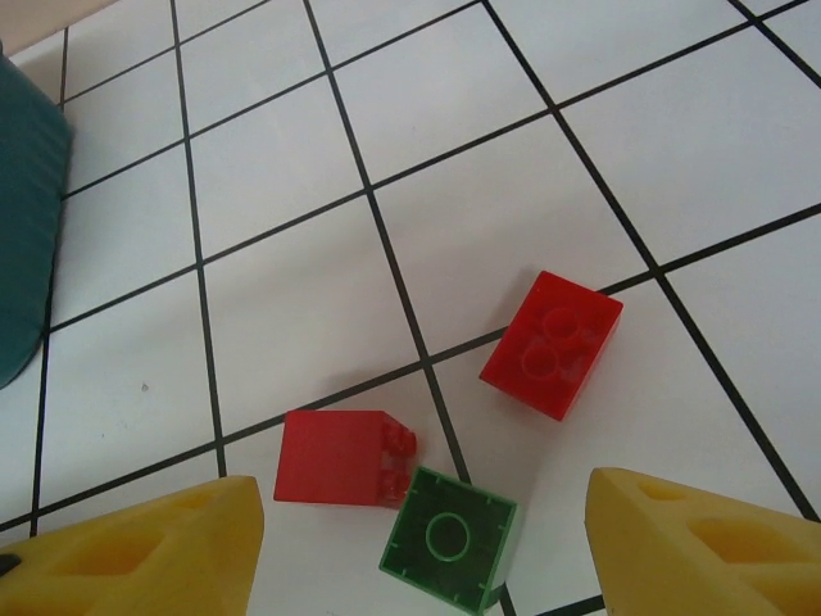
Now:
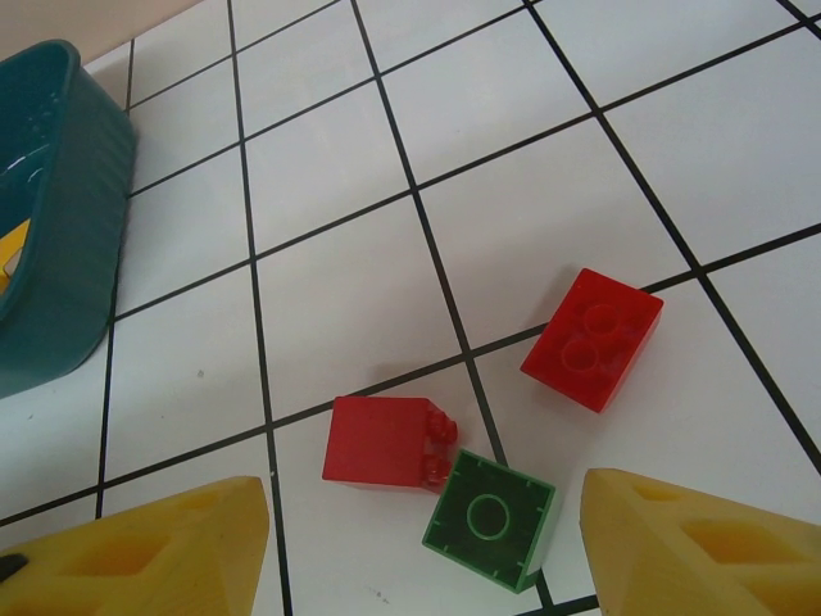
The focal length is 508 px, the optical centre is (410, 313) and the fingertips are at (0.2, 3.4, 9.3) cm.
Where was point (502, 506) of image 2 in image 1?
[462, 524]
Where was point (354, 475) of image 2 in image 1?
[308, 495]
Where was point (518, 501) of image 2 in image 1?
[478, 519]
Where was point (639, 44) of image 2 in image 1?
[593, 41]
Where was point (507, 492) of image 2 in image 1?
[467, 509]
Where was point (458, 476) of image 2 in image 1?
[416, 495]
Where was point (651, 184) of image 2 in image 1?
[608, 183]
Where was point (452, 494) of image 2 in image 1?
[409, 514]
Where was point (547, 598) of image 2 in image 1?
[511, 615]
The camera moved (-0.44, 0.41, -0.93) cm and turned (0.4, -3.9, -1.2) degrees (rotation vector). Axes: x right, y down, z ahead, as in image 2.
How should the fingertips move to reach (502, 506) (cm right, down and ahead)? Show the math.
Match in image 1: (462, 524)
Lens distortion: small
Corrected for the turn = (462, 524) rotated by (-0.4, 3.9, 1.2) degrees = (493, 532)
Parallax in y = 532 − 506 = 26 px
Pixels from centre = 532 − 313 = 219 px
Depth = (focal length × move down − pixels from centre × move ahead) / parallax = (508 × 0.41 − 219 × (-0.93)) / 26 = (208.28 − (-203.67)) / 26 = 411.95 / 26 = 15.8 cm
Right of the camera = (x − centre x) × depth / focal length = (502 − 410) × 15.8 / 508 = 2.9 cm
Down from the camera = (y − centre y) × depth / focal length = (506 − 313) × 15.8 / 508 = 6.0 cm
From the fingertips = (right, down, depth) − fingertips = (2.9, 6.0, 15.8) − (0.2, 3.4, 9.3) = (2.7, 2.6, 6.5) cm
Is that point where the fingertips would close? no
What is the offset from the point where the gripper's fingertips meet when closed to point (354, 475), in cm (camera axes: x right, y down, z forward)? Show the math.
Match in image 1: (308, 495)
Lens distortion: small
Corrected for the turn = (308, 495) rotated by (-0.4, 3.9, 1.2) degrees = (340, 495)
Parallax in y = 495 − 475 = 20 px
Pixels from centre = 495 − 313 = 182 px
Depth = (focal length × move down − pixels from centre × move ahead) / parallax = (508 × 0.41 − 182 × (-0.93)) / 20 = (208.28 − (-169.26)) / 20 = 377.54 / 20 = 18.9 cm
Right of the camera = (x − centre x) × depth / focal length = (354 − 410) × 18.9 / 508 = -2.1 cm
Down from the camera = (y − centre y) × depth / focal length = (475 − 313) × 18.9 / 508 = 6.0 cm
From the fingertips = (right, down, depth) − fingertips = (-2.1, 6.0, 18.9) − (0.2, 3.4, 9.3) = (-2.3, 2.6, 9.6) cm
Is that point where the fingertips would close? no
